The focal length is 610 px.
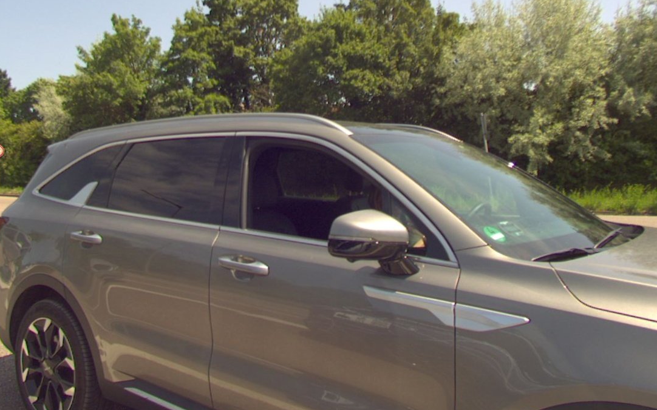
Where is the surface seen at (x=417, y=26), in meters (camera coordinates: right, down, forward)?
(3.56, -7.03, 24.73)

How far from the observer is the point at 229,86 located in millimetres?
31508

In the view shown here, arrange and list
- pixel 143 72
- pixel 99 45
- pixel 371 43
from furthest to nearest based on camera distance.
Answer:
pixel 99 45, pixel 143 72, pixel 371 43

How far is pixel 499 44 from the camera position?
22196mm

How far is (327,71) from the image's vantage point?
2249 centimetres

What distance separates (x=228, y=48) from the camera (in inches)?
1131

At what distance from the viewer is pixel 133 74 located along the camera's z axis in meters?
31.7

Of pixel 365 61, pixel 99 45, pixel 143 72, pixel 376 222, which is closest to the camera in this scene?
pixel 376 222

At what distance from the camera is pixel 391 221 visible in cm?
325

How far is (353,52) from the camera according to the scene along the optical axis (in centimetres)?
2251

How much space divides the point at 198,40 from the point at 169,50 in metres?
1.48

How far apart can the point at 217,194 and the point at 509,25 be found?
21.9 meters

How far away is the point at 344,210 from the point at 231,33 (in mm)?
27309

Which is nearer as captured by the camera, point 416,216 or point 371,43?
point 416,216

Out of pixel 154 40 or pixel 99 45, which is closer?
pixel 154 40

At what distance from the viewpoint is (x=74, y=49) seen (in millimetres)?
27697

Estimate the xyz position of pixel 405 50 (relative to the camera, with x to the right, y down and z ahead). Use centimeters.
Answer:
(298, -593, 2404)

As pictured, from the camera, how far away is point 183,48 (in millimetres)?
27981

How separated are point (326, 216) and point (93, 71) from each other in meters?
26.8

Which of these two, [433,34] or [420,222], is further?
[433,34]

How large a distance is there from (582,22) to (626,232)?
21.5 m

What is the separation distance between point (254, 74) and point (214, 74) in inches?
80.3

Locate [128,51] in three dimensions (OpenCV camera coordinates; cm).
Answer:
(-991, -741, 2866)
